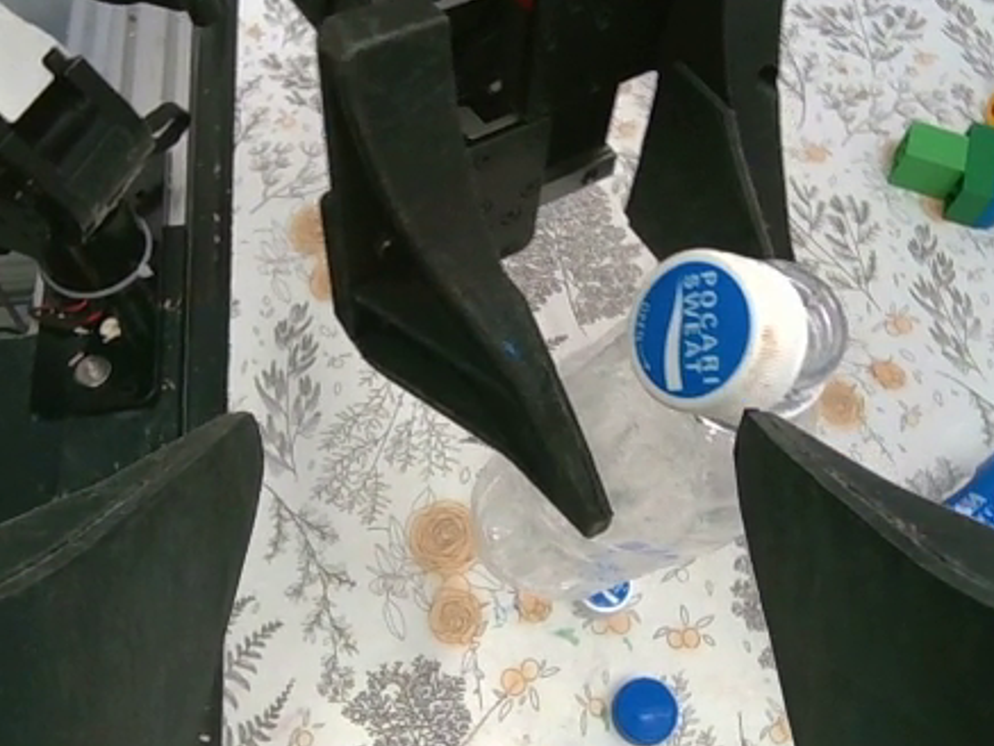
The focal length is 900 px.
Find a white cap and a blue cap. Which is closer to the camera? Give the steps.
White cap: at (719, 319), depth ≈ 15.7 cm
Blue cap: at (644, 706), depth ≈ 41.9 cm
Compare the depths: 15.7 < 41.9
Closer to the camera: white cap
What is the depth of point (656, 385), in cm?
16.7
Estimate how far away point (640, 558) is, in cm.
22.5
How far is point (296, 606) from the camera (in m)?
0.449
